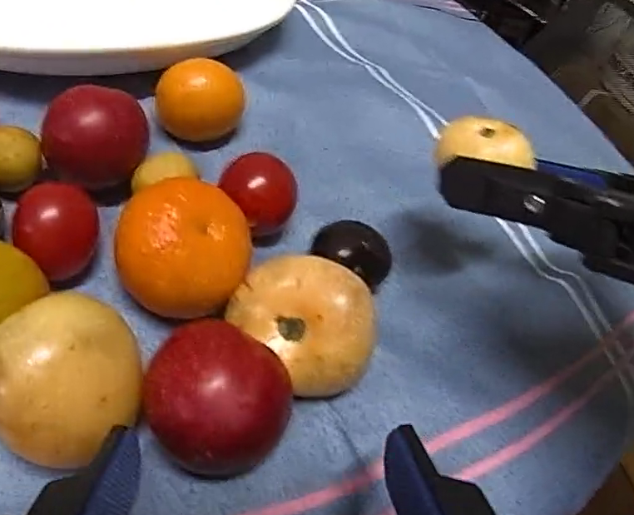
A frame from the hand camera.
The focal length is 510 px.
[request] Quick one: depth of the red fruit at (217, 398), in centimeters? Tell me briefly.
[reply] The red fruit at (217, 398) appears at a camera distance of 11.2 cm.
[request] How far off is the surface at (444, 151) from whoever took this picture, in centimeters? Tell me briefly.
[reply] The surface at (444, 151) appears at a camera distance of 18.0 cm.
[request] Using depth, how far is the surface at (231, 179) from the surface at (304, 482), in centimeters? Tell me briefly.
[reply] The 3D distance between the surface at (231, 179) and the surface at (304, 482) comes to 10.7 cm.
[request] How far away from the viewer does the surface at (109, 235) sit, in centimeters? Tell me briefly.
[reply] The depth of the surface at (109, 235) is 17.1 cm.
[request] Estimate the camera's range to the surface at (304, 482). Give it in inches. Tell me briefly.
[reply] From where the picture was taken, the surface at (304, 482) is about 5.3 in away.
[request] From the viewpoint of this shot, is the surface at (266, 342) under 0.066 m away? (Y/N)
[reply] N
